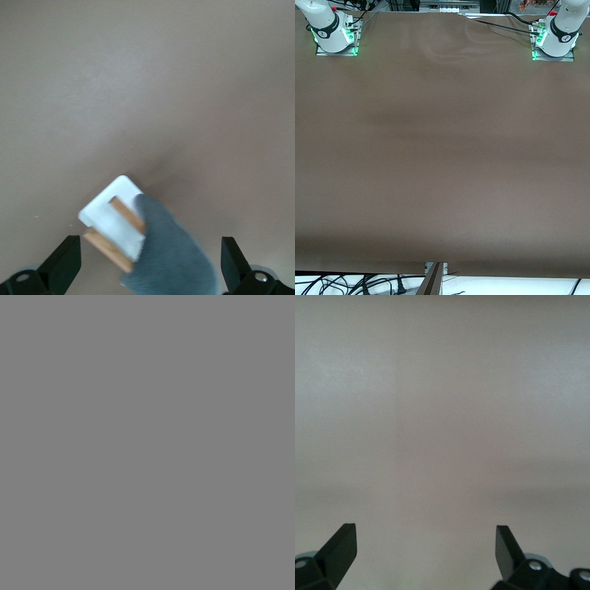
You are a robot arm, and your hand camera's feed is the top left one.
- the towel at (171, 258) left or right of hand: right
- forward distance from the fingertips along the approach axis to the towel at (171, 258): 16 centimeters
